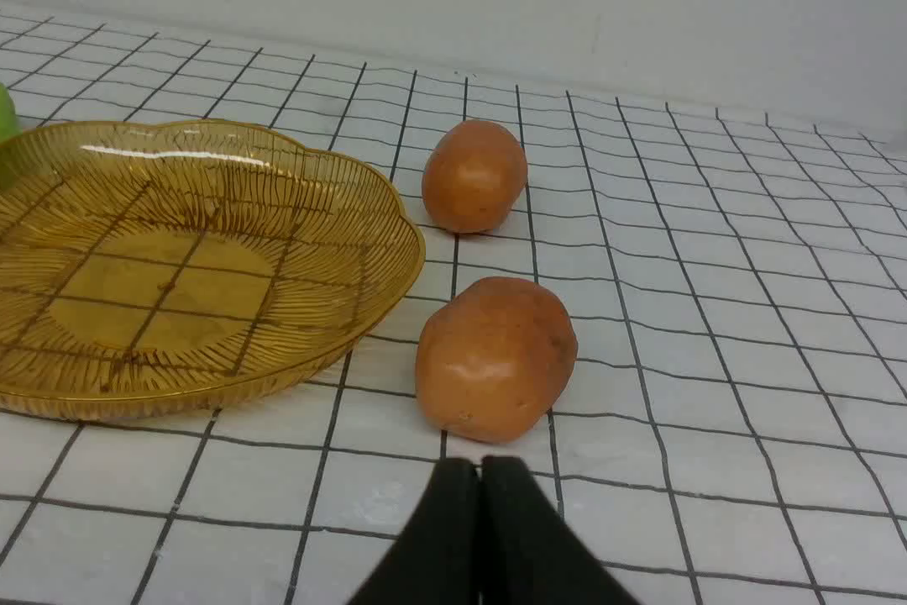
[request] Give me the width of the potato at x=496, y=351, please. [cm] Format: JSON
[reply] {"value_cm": 6.4}
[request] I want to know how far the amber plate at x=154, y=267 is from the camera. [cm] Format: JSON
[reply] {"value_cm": 40.1}
